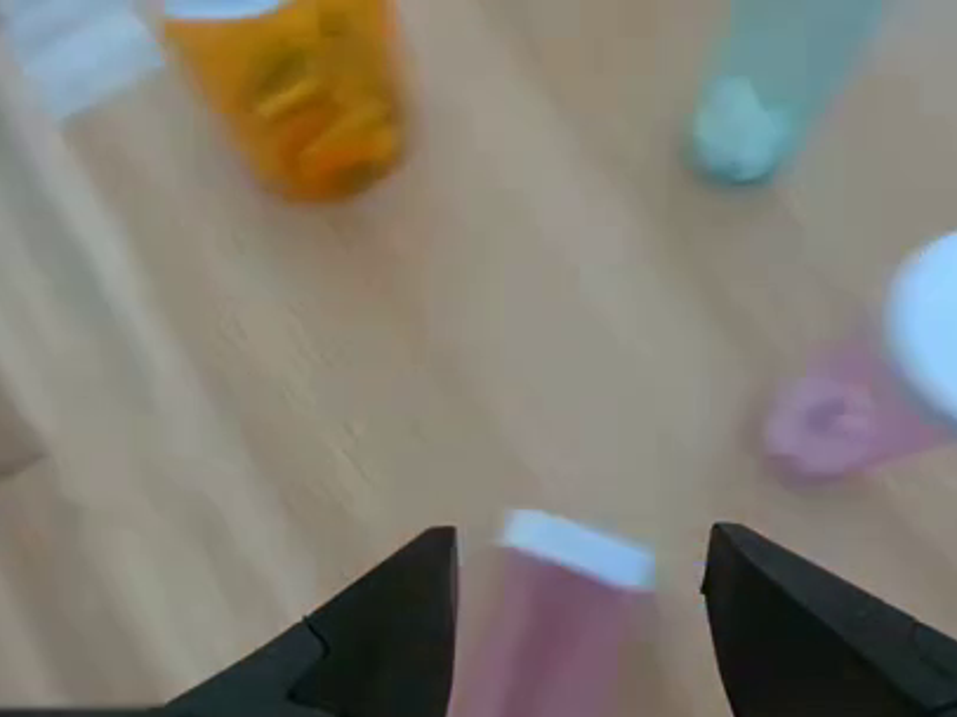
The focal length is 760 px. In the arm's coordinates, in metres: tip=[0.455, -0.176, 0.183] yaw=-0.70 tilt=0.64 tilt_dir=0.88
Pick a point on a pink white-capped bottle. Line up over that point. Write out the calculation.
Pink white-capped bottle: at (540, 649)
Where the gripper would land: (549, 611)
Gap right in the image: about -0.003 m
Gap up in the image: about -0.013 m
Image right, in the arm's axes = (cos(yaw), sin(yaw)) = (cos(-0.70), sin(-0.70)) = (0.765, -0.644)
Image up, in the arm's axes = (-sin(yaw), cos(yaw)) = (0.644, 0.765)
Move = gap right * image right + gap up * image up = -0.003 * (0.765, -0.644) + (-0.013) * (0.644, 0.765) = (-0.011, -0.008) m
Goal = tip + move = (0.455, -0.176) + (-0.011, -0.008) = (0.444, -0.184) m
Length of the move = sqrt((-0.011)^2 + (-0.008)^2) = 0.014 m
Lined up to begin with (within 0.02 m)? 0.014 < 0.02, so yes
